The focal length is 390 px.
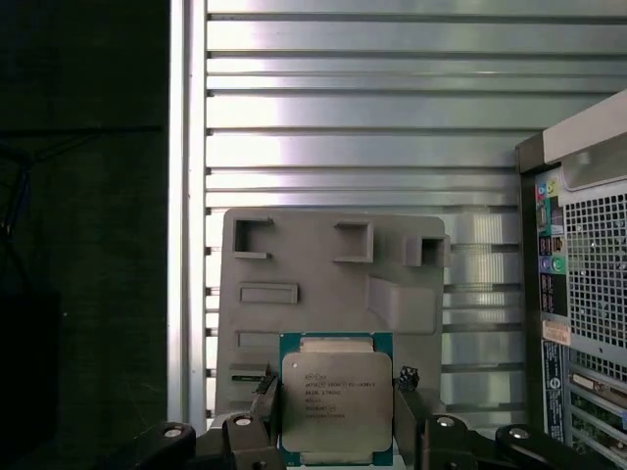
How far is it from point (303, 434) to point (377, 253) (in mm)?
250

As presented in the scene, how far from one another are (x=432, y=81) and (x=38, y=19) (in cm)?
142.1

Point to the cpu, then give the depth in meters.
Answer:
[338,399], 0.150 meters

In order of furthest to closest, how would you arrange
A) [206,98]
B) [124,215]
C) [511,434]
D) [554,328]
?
[124,215] → [206,98] → [554,328] → [511,434]

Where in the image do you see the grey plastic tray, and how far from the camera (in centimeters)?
[323, 295], 37.9 centimeters

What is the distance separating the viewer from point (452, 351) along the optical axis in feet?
1.27

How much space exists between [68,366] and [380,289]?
1.25m

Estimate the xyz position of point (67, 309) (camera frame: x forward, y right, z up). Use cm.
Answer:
(120.3, -76.7, -21.8)

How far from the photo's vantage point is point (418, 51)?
1.299 feet

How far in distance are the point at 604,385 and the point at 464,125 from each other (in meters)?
0.26

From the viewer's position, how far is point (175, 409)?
0.38 m

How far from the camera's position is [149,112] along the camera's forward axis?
122.5 cm

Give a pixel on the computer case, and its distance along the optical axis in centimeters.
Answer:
(588, 284), 30.9 centimeters

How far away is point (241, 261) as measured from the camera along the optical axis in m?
0.38

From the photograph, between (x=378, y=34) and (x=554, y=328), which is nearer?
(x=554, y=328)

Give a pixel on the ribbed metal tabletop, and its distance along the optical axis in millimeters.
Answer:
(343,128), 392 millimeters

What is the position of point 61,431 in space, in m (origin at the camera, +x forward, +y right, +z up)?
(1.192, -0.780, -0.594)

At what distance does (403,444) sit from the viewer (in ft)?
0.43

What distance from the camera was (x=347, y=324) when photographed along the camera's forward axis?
0.38 meters

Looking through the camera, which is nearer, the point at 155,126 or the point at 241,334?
the point at 241,334

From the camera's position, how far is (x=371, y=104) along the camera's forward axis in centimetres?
39.3
